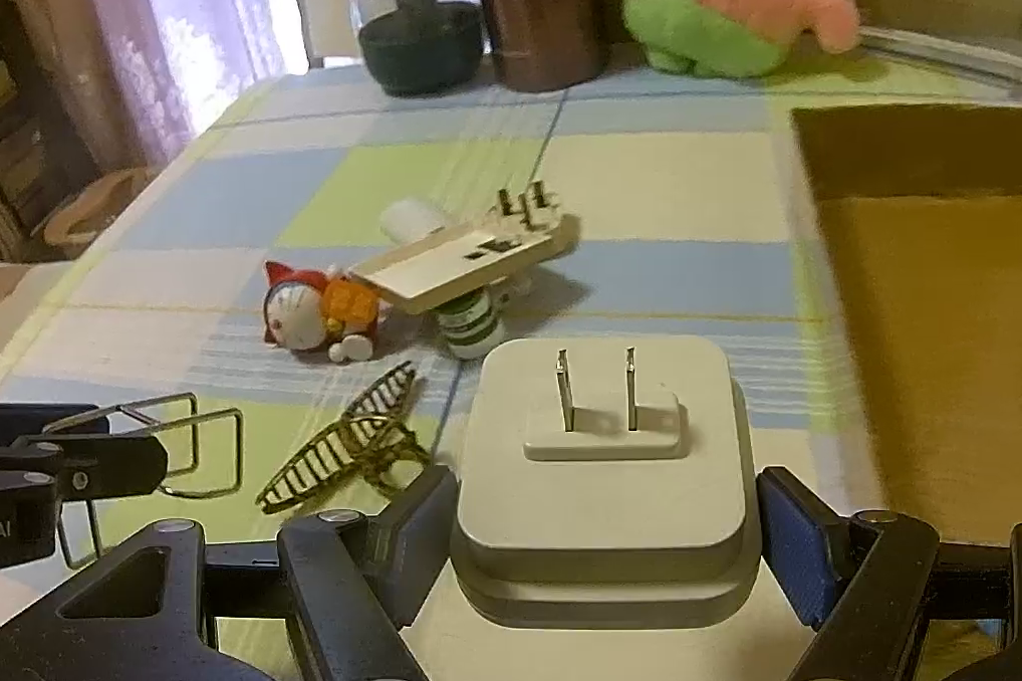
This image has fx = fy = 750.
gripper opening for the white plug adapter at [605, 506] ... 5.1cm
